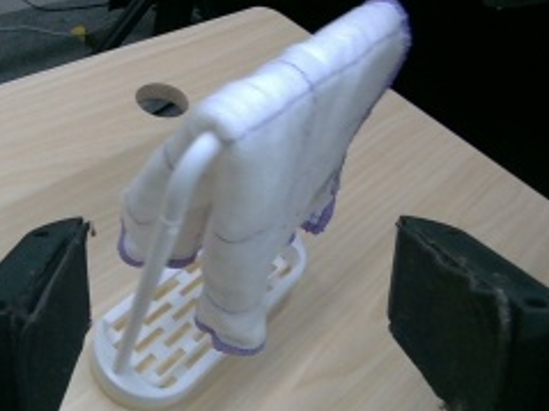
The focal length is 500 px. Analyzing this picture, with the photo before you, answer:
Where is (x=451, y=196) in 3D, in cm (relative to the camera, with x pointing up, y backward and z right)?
(0.8, -49.4, 16.3)

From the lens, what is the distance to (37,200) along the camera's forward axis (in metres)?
0.331

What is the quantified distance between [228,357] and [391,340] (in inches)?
4.78

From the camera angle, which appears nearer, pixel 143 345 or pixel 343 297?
pixel 143 345

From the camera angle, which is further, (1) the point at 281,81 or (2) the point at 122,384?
(2) the point at 122,384

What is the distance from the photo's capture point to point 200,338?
0.971 ft

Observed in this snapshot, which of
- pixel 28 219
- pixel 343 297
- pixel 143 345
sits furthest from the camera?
pixel 343 297

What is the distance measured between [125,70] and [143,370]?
0.299 m

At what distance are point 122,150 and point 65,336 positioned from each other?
1.085 ft

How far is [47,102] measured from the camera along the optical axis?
0.396 m

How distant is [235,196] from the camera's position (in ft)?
0.518

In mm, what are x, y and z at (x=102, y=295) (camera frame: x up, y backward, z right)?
(-57, -303, -109)

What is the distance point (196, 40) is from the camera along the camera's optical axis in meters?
0.532

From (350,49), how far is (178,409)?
211 millimetres

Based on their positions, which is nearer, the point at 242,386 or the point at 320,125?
the point at 320,125

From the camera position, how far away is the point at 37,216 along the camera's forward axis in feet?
1.060

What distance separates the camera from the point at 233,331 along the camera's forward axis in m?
0.216

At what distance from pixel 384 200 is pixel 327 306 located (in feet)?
0.447

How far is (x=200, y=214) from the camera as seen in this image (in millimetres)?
181

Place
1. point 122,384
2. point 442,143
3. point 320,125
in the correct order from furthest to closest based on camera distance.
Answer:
point 442,143
point 122,384
point 320,125

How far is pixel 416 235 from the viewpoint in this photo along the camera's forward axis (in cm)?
9.2

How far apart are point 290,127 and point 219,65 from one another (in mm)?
380

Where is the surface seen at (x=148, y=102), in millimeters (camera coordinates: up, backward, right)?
(96, -452, -117)
